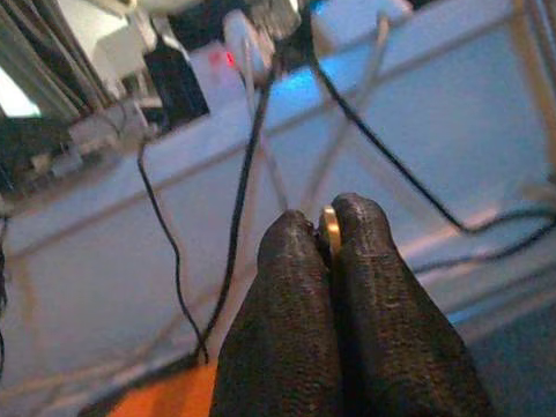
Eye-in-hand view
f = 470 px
[request] Depth estimate for pixel (525, 133), please.
(A) 74 cm
(B) 41 cm
[reply] B
[request] From the camera, how far is pixel (464, 49)?
(A) 39 cm
(B) 18 cm
[reply] A
[request] What's the camera depth reading for pixel (38, 235)?
(A) 75 cm
(B) 44 cm
[reply] B
[request] closest to cam between pixel (30, 336) and pixel (286, 103)?
(A) pixel (30, 336)
(B) pixel (286, 103)
[reply] B
[request] What is the direct line distance between pixel (482, 330) and pixel (496, 297)?
(A) 4 cm
(B) 5 cm
[reply] A
[request] Is pixel (482, 330) less than 17 cm out from the lens?
(A) Yes
(B) No
[reply] B
